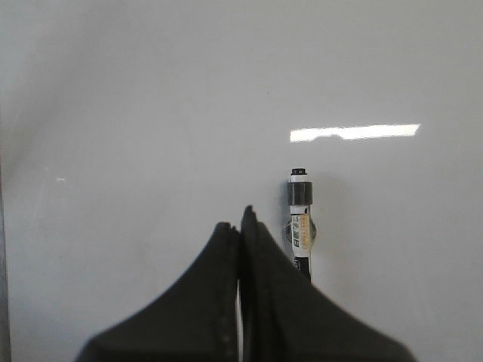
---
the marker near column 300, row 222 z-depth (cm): 33.8
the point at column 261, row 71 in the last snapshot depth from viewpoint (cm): 37.6
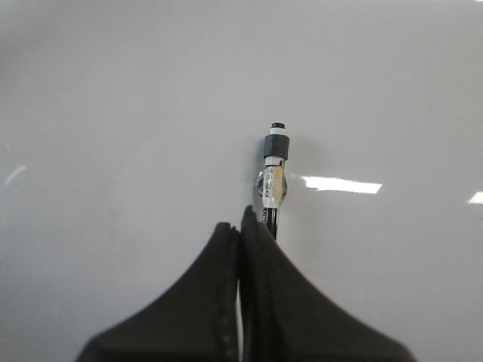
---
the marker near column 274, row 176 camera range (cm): 33.7
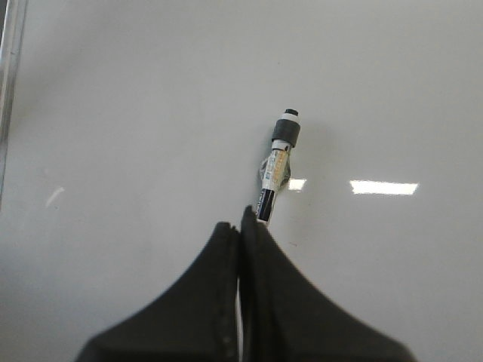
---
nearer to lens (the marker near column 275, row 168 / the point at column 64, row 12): marker near column 275, row 168
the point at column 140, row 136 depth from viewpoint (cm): 38.3
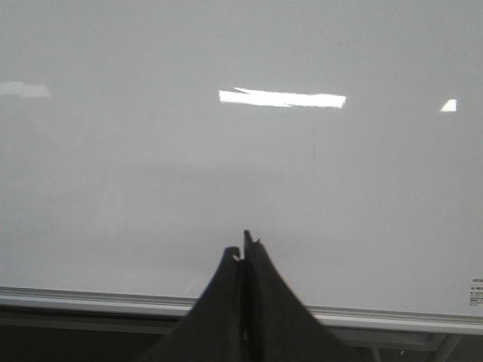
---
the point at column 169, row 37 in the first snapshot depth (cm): 38.1
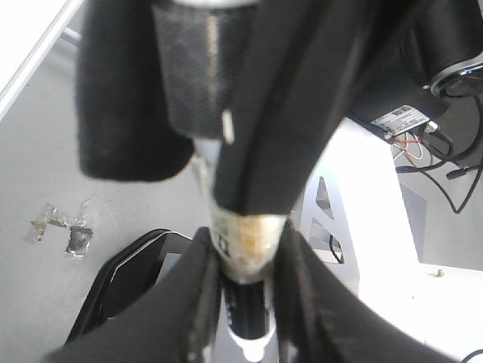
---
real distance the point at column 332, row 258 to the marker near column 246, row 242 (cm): 50.9
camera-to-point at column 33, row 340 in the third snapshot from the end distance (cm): 35.2
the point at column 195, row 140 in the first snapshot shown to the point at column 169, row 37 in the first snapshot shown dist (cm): 10.9
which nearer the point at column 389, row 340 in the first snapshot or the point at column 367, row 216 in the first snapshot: point at column 389, row 340 in the first snapshot
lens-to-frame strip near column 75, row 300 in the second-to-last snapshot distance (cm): 36.8
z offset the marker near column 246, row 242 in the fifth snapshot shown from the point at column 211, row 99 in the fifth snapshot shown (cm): 2.3
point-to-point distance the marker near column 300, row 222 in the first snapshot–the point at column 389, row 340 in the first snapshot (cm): 27.9
